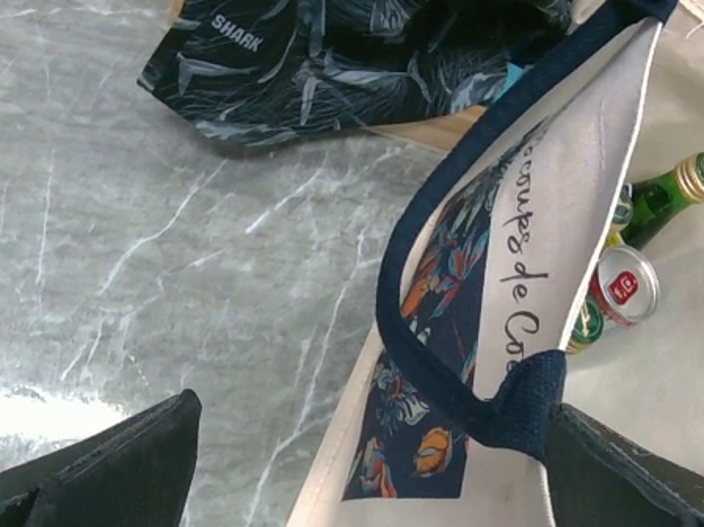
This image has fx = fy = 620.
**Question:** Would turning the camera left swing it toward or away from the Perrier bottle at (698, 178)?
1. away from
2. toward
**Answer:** 1.

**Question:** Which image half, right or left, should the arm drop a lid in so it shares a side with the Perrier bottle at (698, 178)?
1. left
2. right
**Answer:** 2.

